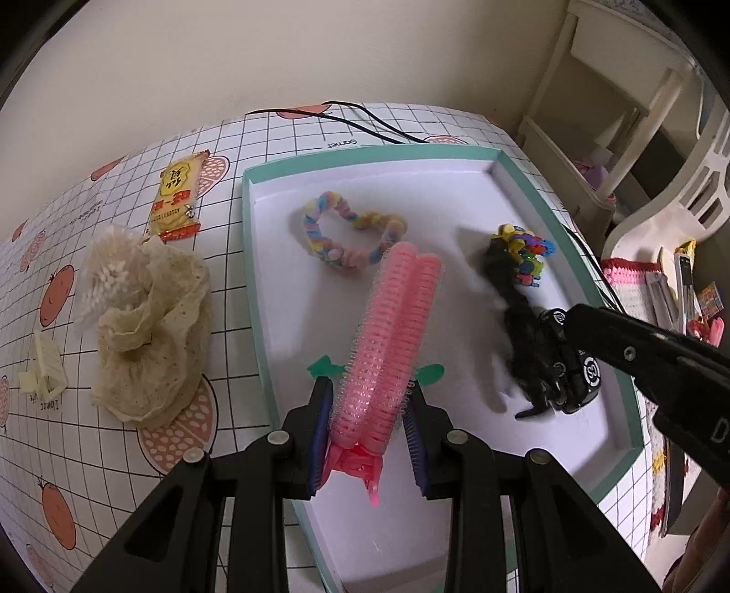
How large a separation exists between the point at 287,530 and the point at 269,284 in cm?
14.6

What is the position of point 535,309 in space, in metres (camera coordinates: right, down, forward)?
(0.124, -0.002, 0.176)

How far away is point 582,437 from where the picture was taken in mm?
140

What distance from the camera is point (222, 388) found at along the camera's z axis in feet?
0.466

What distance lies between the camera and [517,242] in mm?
152

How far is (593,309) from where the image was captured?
0.279ft

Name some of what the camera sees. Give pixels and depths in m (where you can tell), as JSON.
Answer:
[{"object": "cream lace scrunchie", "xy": [151, 329]}, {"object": "big flat tray", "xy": [525, 183], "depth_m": 0.199}, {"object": "small cream clip", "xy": [44, 370]}, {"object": "table", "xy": [283, 132], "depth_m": 0.246}, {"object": "pink hair roller clip", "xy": [393, 342], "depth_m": 0.103}, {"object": "yellow snack pack", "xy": [178, 201], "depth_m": 0.166}]

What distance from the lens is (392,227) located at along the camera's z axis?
0.151m

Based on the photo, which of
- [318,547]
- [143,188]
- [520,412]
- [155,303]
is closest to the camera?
[318,547]

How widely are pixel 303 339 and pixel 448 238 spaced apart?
0.124 meters

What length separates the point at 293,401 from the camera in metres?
0.141

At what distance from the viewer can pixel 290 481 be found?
2.50 inches

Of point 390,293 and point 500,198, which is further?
point 500,198

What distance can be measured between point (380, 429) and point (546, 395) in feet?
0.356

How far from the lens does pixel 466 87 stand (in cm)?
30.3

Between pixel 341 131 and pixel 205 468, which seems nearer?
pixel 205 468

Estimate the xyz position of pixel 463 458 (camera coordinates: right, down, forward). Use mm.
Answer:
(28, 41, 67)

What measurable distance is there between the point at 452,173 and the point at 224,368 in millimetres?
241
